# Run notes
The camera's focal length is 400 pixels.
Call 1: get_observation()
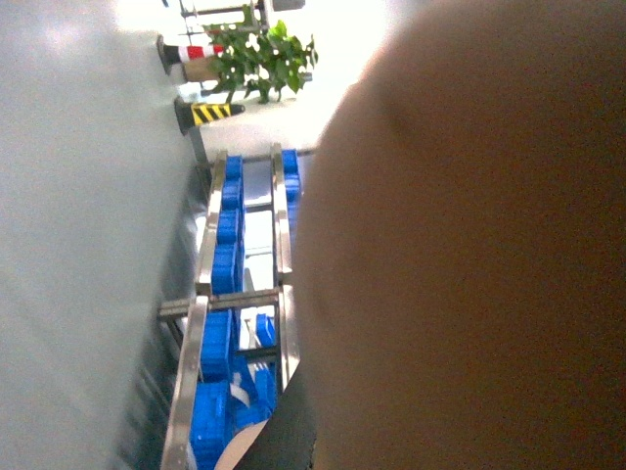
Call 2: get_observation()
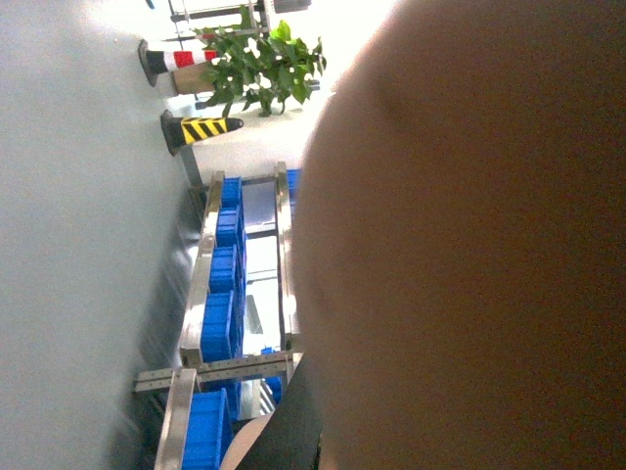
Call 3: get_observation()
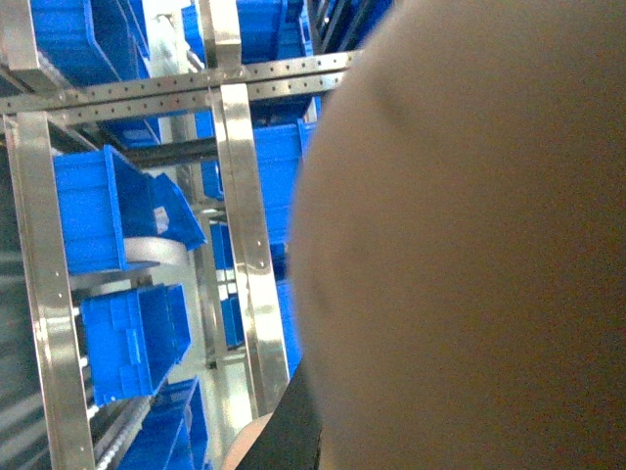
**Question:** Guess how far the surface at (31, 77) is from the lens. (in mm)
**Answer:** The surface at (31, 77) sits about 1074 millimeters away.

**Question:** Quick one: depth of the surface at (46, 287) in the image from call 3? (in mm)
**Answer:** The surface at (46, 287) in the image from call 3 sits about 1009 millimeters away.

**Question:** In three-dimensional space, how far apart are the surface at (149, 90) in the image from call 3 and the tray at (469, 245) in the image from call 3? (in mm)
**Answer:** That's roughly 1313 millimeters.

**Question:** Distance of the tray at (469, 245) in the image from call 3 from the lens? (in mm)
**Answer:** The camera is 42 millimeters from the tray at (469, 245) in the image from call 3.

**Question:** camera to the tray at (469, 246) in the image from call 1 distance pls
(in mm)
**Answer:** That's 56 millimeters.

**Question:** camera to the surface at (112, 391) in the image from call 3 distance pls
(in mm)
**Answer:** Around 1110 millimeters.

